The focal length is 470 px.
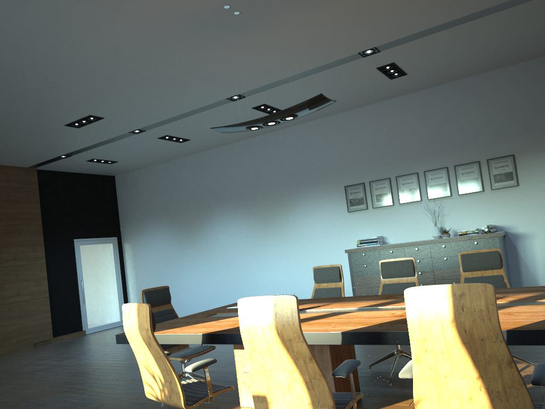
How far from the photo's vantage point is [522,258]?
23.3 ft

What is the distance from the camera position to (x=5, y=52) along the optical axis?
4.84 metres

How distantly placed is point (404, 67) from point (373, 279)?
127 inches

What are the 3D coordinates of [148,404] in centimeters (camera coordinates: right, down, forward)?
(-124, 177, 469)

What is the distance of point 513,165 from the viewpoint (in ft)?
23.4

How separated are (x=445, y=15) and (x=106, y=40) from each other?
3.66 meters

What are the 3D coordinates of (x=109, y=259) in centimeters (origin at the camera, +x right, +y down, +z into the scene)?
(-397, 80, 1146)

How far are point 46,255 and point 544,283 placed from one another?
9379mm

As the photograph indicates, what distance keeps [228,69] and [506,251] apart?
16.2 ft

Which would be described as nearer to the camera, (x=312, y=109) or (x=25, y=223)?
(x=312, y=109)

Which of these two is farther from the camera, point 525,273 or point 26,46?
point 525,273

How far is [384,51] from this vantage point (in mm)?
6016

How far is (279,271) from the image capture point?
9.39 m

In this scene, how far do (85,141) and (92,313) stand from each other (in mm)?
4346

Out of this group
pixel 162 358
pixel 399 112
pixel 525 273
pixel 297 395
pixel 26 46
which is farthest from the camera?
pixel 399 112

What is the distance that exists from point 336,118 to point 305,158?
0.96 m

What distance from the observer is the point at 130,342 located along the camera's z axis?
341cm

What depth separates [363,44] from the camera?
5722 mm

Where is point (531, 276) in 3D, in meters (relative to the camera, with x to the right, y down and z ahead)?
(3.88, 0.74, 7.05)

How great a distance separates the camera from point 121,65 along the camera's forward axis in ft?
18.0

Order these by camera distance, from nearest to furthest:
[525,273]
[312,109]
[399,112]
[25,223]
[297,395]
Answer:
[297,395] < [312,109] < [525,273] < [399,112] < [25,223]

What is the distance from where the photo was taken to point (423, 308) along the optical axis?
7.15 feet
